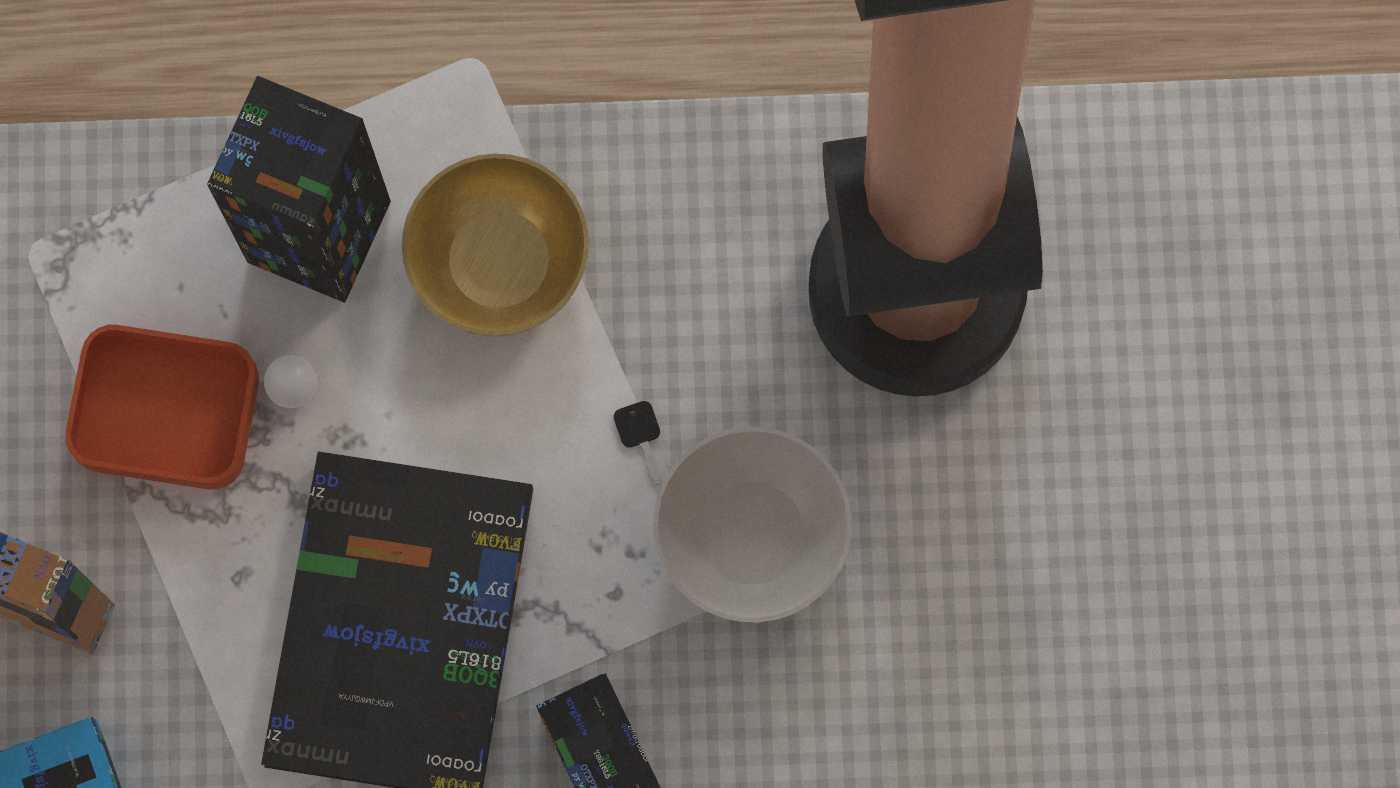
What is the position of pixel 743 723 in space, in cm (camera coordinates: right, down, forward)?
(2.7, 20.7, 244.2)

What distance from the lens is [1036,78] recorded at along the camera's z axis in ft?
11.346

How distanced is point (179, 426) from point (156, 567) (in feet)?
0.300

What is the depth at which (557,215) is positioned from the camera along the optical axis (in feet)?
8.177

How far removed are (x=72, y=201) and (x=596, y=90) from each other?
1.006 metres

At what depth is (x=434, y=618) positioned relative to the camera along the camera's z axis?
2440mm

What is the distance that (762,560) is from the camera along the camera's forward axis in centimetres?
245.8

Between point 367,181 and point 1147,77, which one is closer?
point 367,181

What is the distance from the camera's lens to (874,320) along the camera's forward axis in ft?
8.041

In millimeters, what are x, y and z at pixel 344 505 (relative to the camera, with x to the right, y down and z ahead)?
(-225, 70, 2455)

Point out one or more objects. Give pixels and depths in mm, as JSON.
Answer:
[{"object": "box", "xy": [300, 188], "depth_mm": 2311}, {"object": "tray", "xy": [162, 407], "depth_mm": 2483}]

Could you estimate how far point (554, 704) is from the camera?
2386 millimetres

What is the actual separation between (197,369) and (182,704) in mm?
215

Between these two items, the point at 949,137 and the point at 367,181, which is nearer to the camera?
the point at 949,137

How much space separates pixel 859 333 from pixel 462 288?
258mm

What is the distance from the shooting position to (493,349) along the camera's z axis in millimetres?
2492

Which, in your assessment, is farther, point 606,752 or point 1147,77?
point 1147,77

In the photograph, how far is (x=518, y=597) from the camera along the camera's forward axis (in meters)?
2.459
